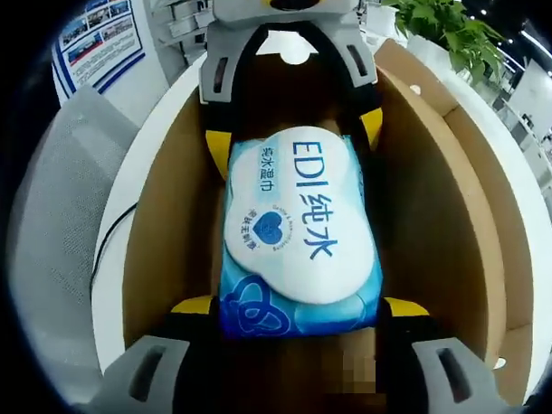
1. What's the distance to the spot at [416, 226] from the camera position? [inches]
3.7
2. What's the distance to the spot at [374, 63] from the camera position? [inches]
3.7
3. What's the distance to the spot at [256, 212] from the camera position? [inches]
3.8
4. What's the distance to the spot at [235, 310] from the camera position? [inches]
3.3
5. What's the distance to the spot at [197, 295] from the camera position? [inches]
4.5
6. What's the distance to the spot at [192, 69] from the camera position? [inches]
14.1
